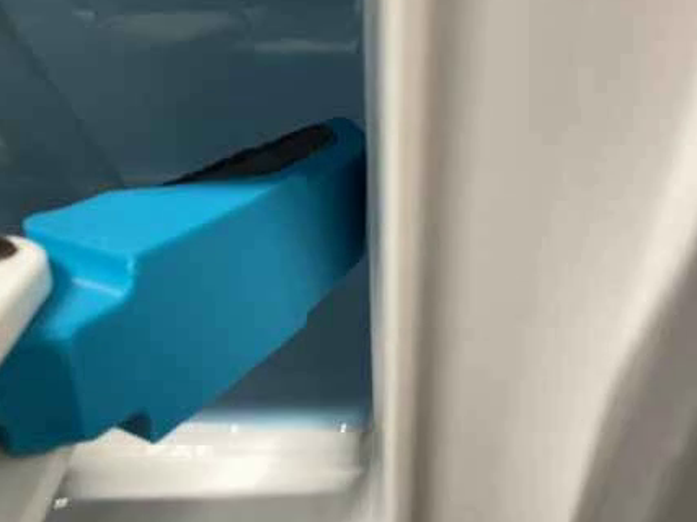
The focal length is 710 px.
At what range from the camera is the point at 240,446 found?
185 millimetres

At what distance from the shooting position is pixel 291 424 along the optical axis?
0.190m

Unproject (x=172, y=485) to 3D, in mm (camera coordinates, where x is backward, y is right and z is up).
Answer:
(-177, -44, -57)

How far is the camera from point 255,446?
185 millimetres

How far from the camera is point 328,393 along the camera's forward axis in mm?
193

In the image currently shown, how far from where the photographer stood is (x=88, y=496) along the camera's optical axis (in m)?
0.175

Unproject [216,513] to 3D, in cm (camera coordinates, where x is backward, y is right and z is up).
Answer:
(-17.0, -3.2, -6.1)

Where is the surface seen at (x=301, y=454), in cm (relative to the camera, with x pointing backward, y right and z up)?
(-18.2, -1.2, -5.0)

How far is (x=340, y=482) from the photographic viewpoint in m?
0.175

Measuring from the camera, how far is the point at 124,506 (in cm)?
17.3

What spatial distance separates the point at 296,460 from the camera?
0.181m

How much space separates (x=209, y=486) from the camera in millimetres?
176
